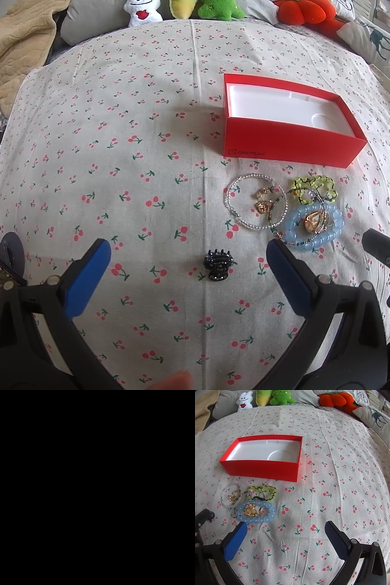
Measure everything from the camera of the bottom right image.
Give me the range from the camera to the spot at pixel <333, 462>.
[A] 107 mm
[B] 222 mm
[B] 222 mm
i need the depth for the gold ornament seen at <250, 510>
[A] 741 mm
[B] 160 mm
[C] 74 mm
[D] 344 mm
[B] 160 mm
How much is the distance from the open red box seen at <262, 468> to the gold ornament seen at <250, 510>?
[A] 39 mm
[B] 9 mm
[C] 19 mm
[D] 82 mm
[D] 82 mm
Which is at a greater distance from the camera, the spot at pixel <317, 466> or the open red box seen at <262, 468>?
[A] the open red box seen at <262, 468>
[B] the spot at pixel <317, 466>
[B] the spot at pixel <317, 466>
depth check: the spot at pixel <226, 428> beyond the spot at pixel <262, 515>?
[A] No
[B] Yes
[B] Yes
The spot at pixel <264, 444> further away than the spot at pixel <268, 531>?
[A] No
[B] Yes
[B] Yes
